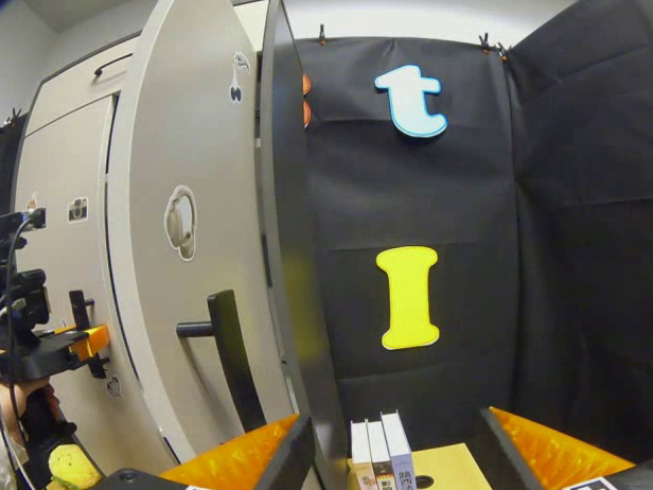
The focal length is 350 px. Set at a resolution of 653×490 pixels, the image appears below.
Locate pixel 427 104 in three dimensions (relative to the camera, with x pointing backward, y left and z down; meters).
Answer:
(-0.735, -0.230, -0.394)

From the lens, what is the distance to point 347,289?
0.740 metres

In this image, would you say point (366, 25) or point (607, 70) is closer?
point (607, 70)

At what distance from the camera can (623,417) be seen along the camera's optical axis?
359 millimetres

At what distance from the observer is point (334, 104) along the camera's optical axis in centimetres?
73.6

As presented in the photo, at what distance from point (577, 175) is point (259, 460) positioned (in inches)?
27.51

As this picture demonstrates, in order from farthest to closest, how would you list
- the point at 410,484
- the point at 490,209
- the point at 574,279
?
the point at 490,209, the point at 574,279, the point at 410,484

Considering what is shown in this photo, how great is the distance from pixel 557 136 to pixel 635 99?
230 millimetres

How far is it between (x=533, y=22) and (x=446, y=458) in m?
1.357

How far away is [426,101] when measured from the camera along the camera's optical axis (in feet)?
2.414

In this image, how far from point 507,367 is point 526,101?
779mm

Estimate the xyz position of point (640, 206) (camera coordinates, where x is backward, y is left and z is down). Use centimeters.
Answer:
(-36.1, -48.9, -8.2)

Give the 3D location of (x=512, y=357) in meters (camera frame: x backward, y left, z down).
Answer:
(-0.733, -0.472, 0.332)

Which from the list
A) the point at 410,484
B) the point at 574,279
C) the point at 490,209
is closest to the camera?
the point at 410,484

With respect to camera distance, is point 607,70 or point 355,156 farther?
point 355,156

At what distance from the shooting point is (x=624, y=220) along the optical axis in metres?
0.401

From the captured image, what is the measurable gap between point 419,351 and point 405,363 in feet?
0.151

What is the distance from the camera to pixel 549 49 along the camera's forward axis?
518 mm

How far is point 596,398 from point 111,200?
0.785 meters

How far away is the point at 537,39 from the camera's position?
550mm

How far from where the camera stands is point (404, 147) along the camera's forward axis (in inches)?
29.03

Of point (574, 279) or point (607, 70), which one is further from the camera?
point (574, 279)

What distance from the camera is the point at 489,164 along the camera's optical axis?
0.730 meters
